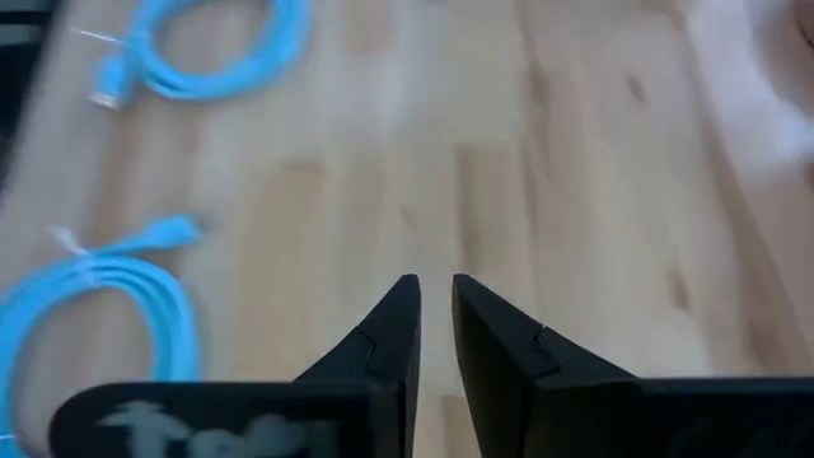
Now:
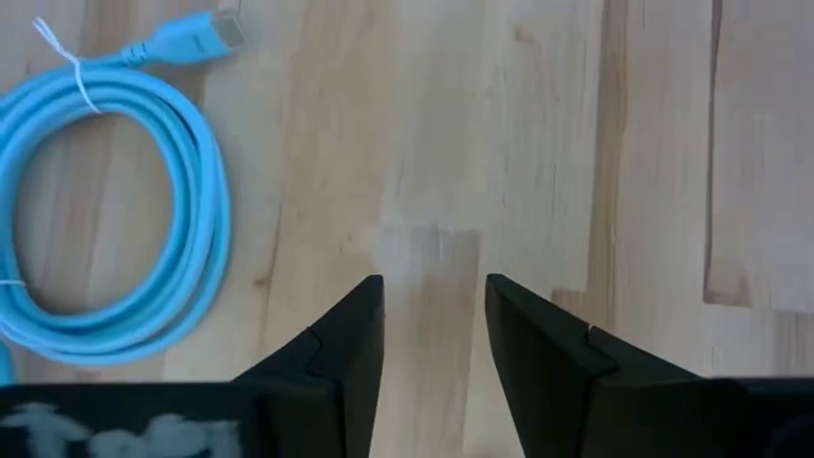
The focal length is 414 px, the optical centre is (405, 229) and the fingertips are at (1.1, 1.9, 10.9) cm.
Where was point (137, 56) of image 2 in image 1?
[131, 246]
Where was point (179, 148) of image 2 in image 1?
[160, 309]
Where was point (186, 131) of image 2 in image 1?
[166, 296]
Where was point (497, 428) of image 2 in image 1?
out of view
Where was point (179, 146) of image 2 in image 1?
[160, 308]
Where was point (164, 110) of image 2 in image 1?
[149, 282]
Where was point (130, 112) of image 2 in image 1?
[121, 286]
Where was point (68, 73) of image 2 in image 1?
[76, 262]
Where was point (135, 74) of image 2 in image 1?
[127, 259]
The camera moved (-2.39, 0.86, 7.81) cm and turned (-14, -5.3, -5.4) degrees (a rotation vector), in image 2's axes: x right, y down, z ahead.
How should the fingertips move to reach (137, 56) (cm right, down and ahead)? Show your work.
Match in image 1: (131, 246)
Lens distortion: small
Corrected for the turn = (131, 246) rotated by (14, 5.3, 5.4) degrees = (181, 122)
Disparity in y = 122 − 56 = 66 px
Pixels from centre = 122 − 229 = -107 px
Depth = (focal length × move down − pixels from centre × move ahead) / disparity = (414 × 0.86 − (-107) × 7.81) / 66 = (356.04 − (-835.67)) / 66 = 1191.71 / 66 = 18.1 cm
Right of the camera ≈ -11.9 cm
Down from the camera ≈ -7.6 cm
From the fingertips = (right, down, depth) − fingertips = (-11.9, -7.6, 18.1) − (1.1, 1.9, 10.9) = (-13.0, -9.5, 7.2) cm
Is that point where the fingertips would close? no
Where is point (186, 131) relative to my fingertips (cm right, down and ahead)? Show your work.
Match in image 1: (166, 296)
Lens distortion: small
Corrected for the turn = (166, 296) rotated by (14, 5.3, 5.4) degrees = (215, 174)
Disparity in y = 174 − 131 = 43 px
Pixels from centre = 174 − 229 = -55 px
Depth = (focal length × move down − pixels from centre × move ahead) / disparity = (414 × 0.86 − (-55) × 7.81) / 43 = (356.04 − (-429.55)) / 43 = 785.59 / 43 = 18.3 cm
Right of the camera = (x − centre x) × depth / focal length = (186 − 405) × 18.3 / 414 = -9.7 cm
Down from the camera = (y − centre y) × depth / focal length = (131 − 229) × 18.3 / 414 = -4.3 cm
From the fingertips = (right, down, depth) − fingertips = (-9.7, -4.3, 18.3) − (1.1, 1.9, 10.9) = (-10.8, -6.2, 7.4) cm
Is that point where the fingertips would close? no
